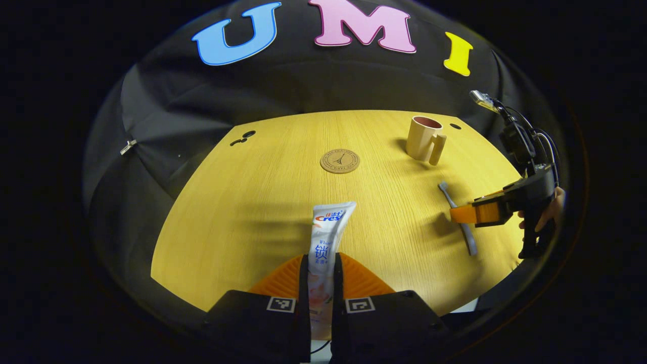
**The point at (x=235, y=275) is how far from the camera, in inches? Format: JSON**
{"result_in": 7.4}

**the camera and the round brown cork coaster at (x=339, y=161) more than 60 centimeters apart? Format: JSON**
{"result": false}

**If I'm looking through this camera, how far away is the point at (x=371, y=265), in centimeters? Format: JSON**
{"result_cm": 18.9}

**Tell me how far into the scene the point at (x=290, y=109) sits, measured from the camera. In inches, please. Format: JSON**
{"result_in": 22.7}

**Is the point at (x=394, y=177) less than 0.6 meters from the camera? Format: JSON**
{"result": true}

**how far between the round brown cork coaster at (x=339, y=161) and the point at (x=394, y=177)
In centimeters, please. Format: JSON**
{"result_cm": 13.1}

